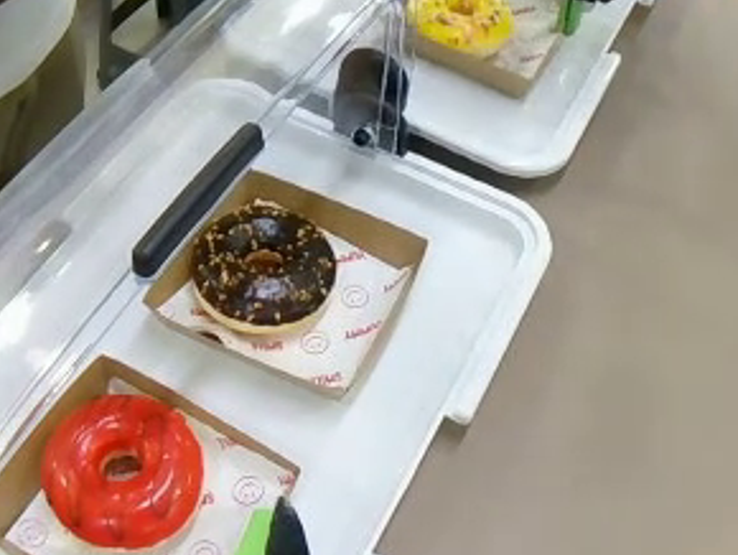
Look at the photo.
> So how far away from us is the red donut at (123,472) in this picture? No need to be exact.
Approx. 51 cm.
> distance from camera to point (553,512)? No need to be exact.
Approx. 54 cm.
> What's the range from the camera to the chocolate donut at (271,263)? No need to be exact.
Approx. 59 cm.
